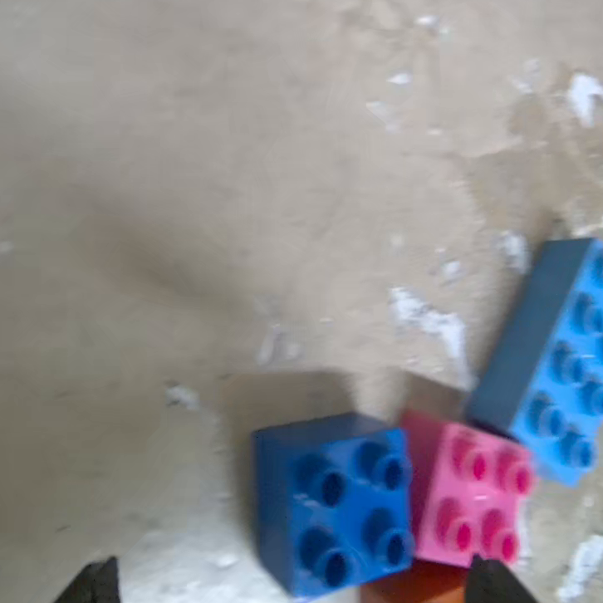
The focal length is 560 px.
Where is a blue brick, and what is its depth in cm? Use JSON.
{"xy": [328, 507], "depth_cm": 11.9}
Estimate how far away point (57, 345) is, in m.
0.116
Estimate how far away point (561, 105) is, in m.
0.192
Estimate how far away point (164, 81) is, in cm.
12.8
